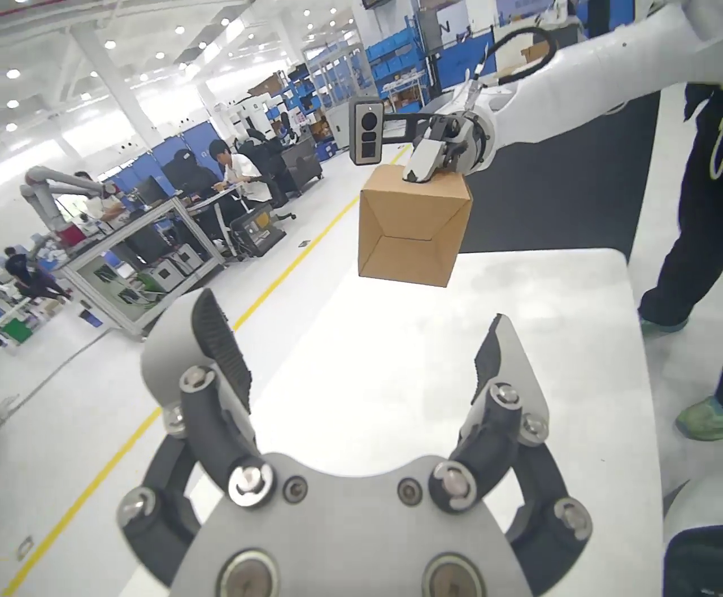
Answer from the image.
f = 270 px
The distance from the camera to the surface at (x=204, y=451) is 0.07 metres.
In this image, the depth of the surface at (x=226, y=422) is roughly 0.07 metres.
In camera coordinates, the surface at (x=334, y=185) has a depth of 4.04 metres.
